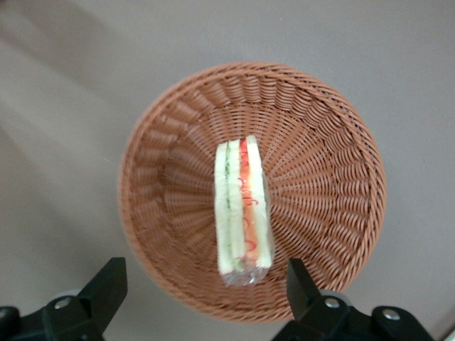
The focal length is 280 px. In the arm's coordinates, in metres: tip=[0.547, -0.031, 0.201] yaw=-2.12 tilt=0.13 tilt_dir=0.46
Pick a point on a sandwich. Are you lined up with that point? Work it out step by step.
Sandwich: pixel (244, 209)
Going straight down, the gripper lands at: (226, 221)
Offset right in the image ≈ 0.016 m
Offset up in the image ≈ 0.010 m
Image right, in the arm's axes = (cos(yaw), sin(yaw)) = (cos(-2.12), sin(-2.12)) = (-0.522, -0.853)
Image up, in the arm's axes = (-sin(yaw), cos(yaw)) = (0.853, -0.522)
Move = offset right × image right + offset up × image up = 0.016 × (-0.522, -0.853) + 0.010 × (0.853, -0.522) = (0.000, -0.019) m
New position = tip + move = (0.547, -0.031) + (0.000, -0.019) = (0.547, -0.050) m
Distance to move = √(0.000² + (-0.019)²) = 0.019 m
Lined up (within 0.02 m)? 0.019 < 0.02, so yes
